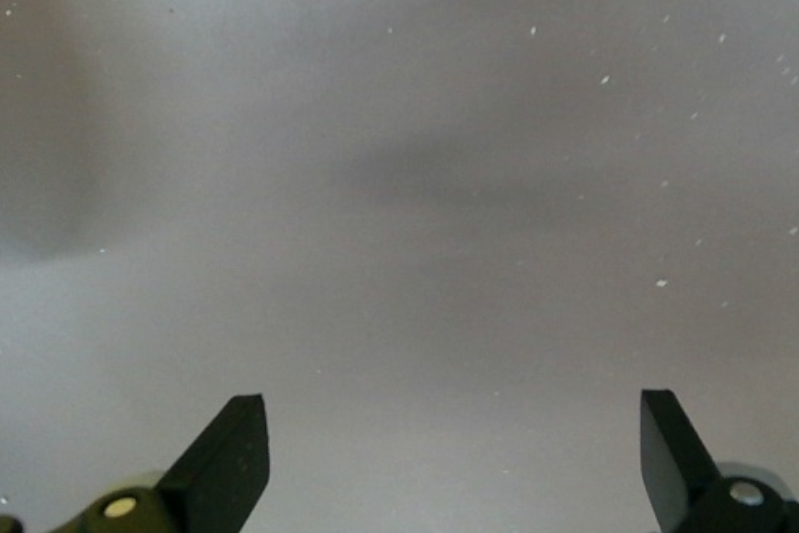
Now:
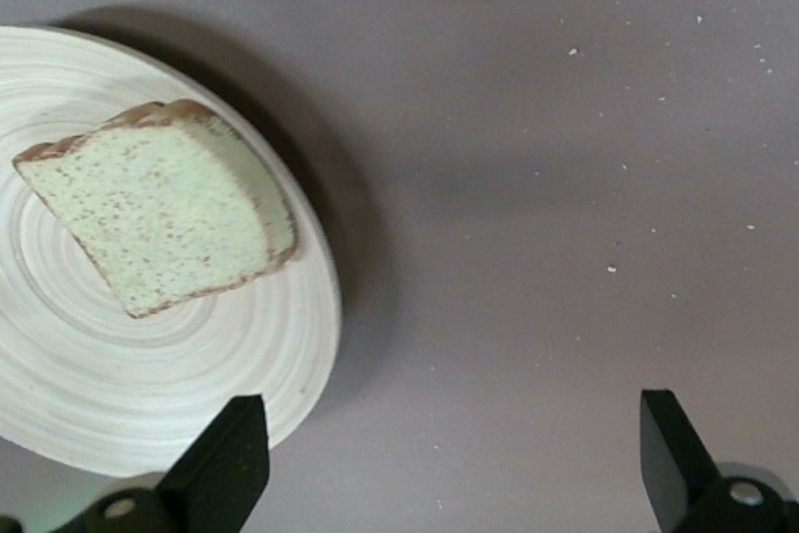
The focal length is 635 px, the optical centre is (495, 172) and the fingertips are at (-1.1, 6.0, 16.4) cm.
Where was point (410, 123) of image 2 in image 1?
[457, 160]
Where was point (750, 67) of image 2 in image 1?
[776, 78]
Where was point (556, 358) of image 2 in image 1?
[614, 375]
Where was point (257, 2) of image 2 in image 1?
[310, 62]
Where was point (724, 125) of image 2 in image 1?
[757, 135]
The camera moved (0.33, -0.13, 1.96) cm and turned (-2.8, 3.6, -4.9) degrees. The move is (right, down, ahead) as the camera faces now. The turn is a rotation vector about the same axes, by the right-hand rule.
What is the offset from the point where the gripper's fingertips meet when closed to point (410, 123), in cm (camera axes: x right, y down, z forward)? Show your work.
In image 1: (457, 160)
Lens distortion: small, but the parallax is too slight for a reliable depth
Depth ≈ 32.7 cm
Right of the camera = (x - centre x) · depth / focal length = (410 - 495) · 32.7 / 635 = -4.4 cm
Down from the camera = (y - centre y) · depth / focal length = (123 - 172) · 32.7 / 635 = -2.5 cm
From the fingertips = (right, down, depth) - fingertips = (-4.4, -2.5, 32.7) - (-1.1, 6.0, 16.4) = (-3.3, -8.5, 16.3) cm
Between the fingers? no
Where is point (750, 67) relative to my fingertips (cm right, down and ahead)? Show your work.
In image 1: (776, 78)
Lens distortion: small, but the parallax is too slight for a reliable depth
Depth ≈ 27.8 cm
Right of the camera = (x - centre x) · depth / focal length = (750 - 495) · 27.8 / 635 = 11.2 cm
Down from the camera = (y - centre y) · depth / focal length = (67 - 172) · 27.8 / 635 = -4.6 cm
From the fingertips = (right, down, depth) - fingertips = (11.2, -4.6, 27.8) - (-1.1, 6.0, 16.4) = (12.3, -10.6, 11.4) cm
Between the fingers? no
